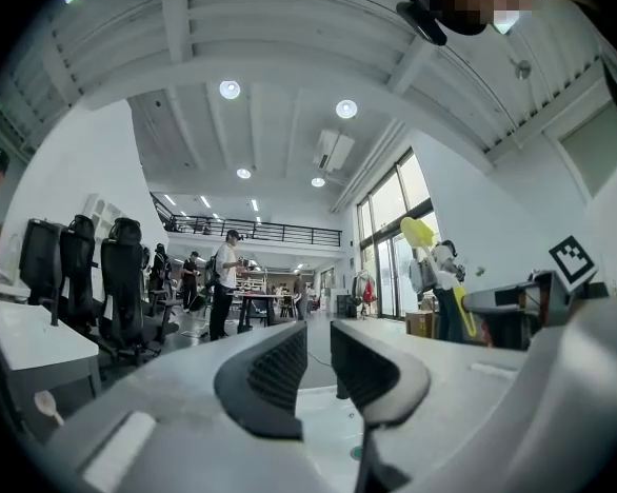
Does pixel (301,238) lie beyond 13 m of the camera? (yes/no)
no

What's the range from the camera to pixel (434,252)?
1.53 m

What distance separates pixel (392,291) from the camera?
3.83 m

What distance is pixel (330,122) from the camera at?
3.99 m

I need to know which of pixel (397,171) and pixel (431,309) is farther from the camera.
pixel (397,171)

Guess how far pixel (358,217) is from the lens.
5.95 m

